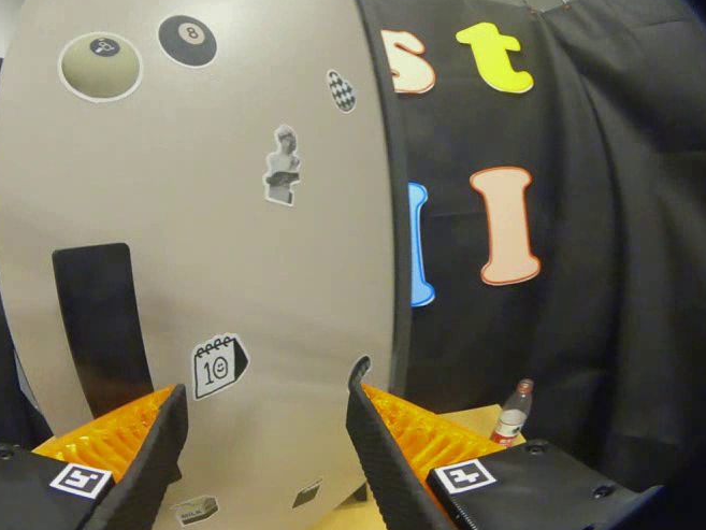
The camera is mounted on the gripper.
- How far into the scene is the point at (501, 34), counting from the camera?
- about 63.7 cm
- Depth estimate for the point at (430, 282), please.
- about 70.7 cm
- Give the depth of the point at (421, 66) relative to the camera.
- about 64.7 cm
- Estimate depth: the point at (484, 211).
- about 69.4 cm
- Range to the point at (488, 42)?
- about 64.1 cm
- What's the straight distance from the point at (421, 66) over to the point at (417, 280)?
- about 52.6 cm
